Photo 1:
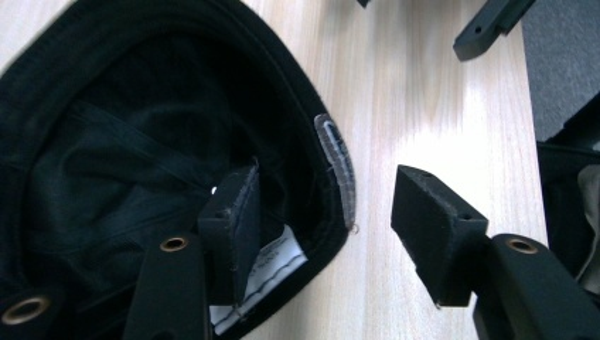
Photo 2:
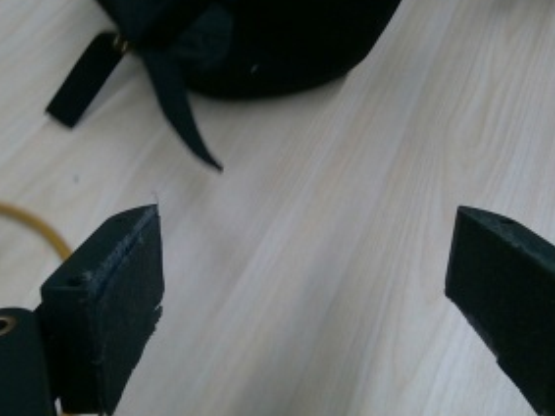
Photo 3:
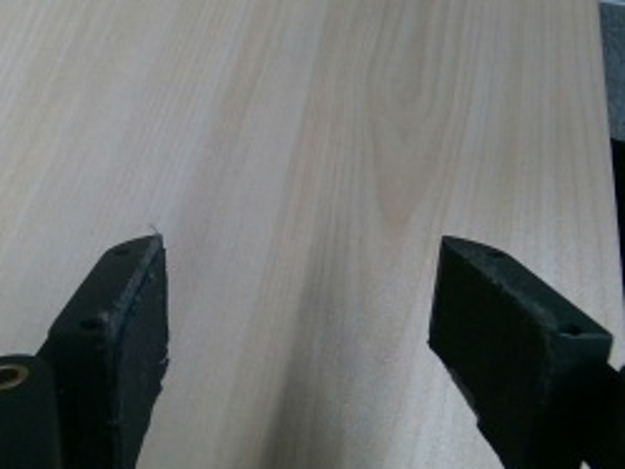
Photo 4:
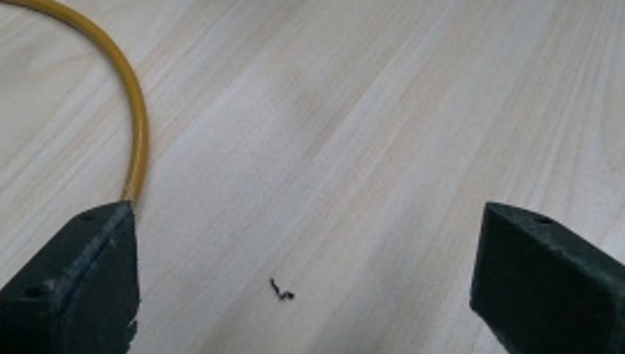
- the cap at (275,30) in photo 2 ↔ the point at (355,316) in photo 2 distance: 16.9 cm
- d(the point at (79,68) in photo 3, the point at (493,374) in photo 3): 18.0 cm
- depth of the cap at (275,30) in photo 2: 25.0 cm
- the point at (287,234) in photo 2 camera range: 20.6 cm
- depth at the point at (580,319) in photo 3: 7.6 cm
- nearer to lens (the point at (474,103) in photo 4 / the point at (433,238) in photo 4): The point at (433,238) in photo 4
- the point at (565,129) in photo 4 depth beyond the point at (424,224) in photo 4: 2.3 cm
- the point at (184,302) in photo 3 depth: 15.9 cm
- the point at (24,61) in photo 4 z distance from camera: 17.1 cm
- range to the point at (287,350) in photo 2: 17.9 cm
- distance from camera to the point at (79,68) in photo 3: 19.6 cm
